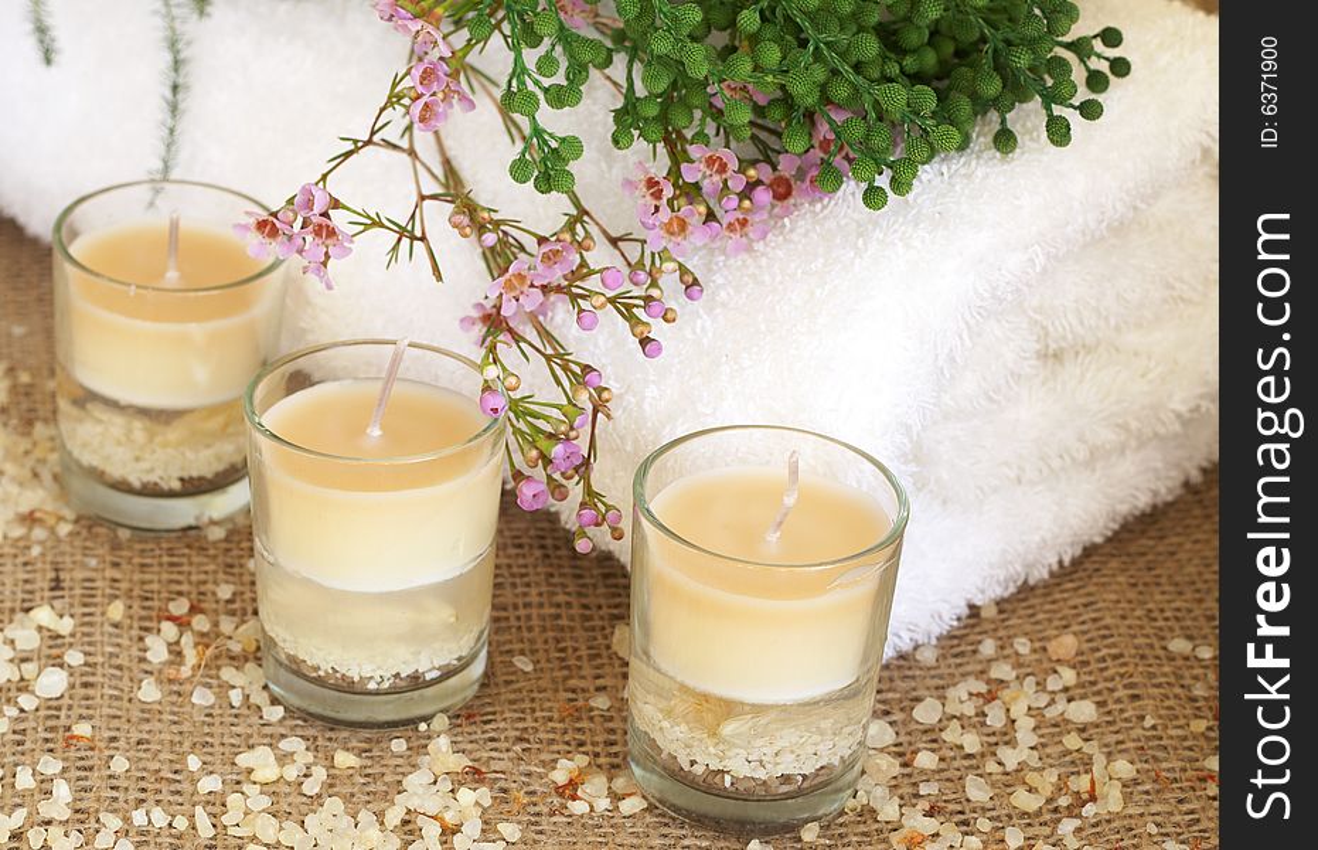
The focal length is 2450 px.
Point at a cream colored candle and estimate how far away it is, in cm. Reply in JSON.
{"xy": [377, 496], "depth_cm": 49.0}
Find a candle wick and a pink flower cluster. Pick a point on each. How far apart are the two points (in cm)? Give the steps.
Candle wick: at (387, 387), depth: about 50.9 cm
Pink flower cluster: at (299, 233), depth: about 49.9 cm
Difference in the image plane: about 3.5 cm
Depth difference = 50.9 - 49.9 = 1.0 cm
Straight-line distance = sqrt(difference in the image plane^2 + depth difference^2) = sqrt(3.5^2 + 1.0^2) = 3.6 cm
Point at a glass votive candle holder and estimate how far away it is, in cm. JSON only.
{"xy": [758, 624], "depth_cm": 46.9}
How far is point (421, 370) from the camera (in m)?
0.536
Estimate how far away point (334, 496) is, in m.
0.490
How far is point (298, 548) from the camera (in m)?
0.500
